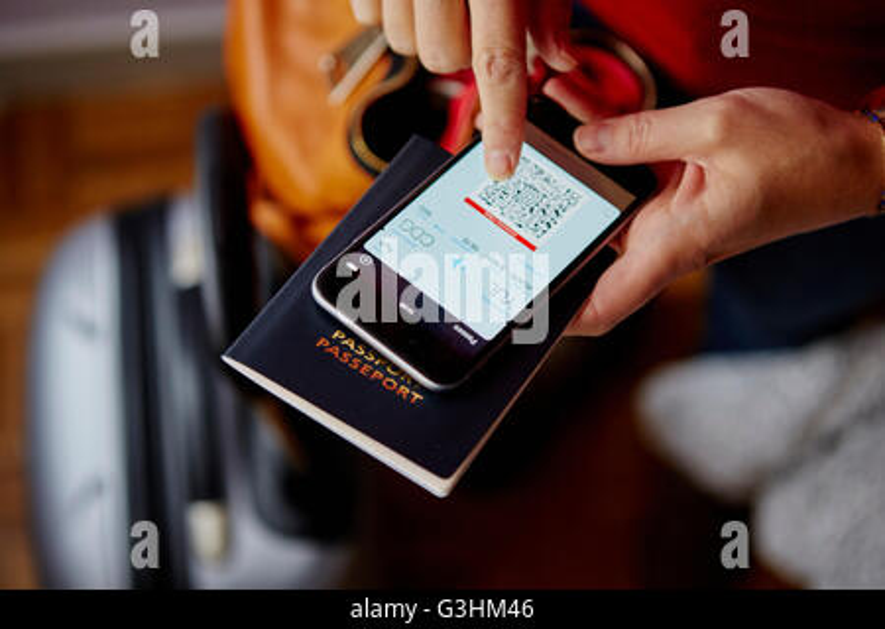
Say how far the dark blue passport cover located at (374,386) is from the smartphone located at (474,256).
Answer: Around 48 millimetres.
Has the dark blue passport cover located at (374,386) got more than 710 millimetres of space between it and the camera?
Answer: No.
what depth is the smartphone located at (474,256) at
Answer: Around 333 millimetres.
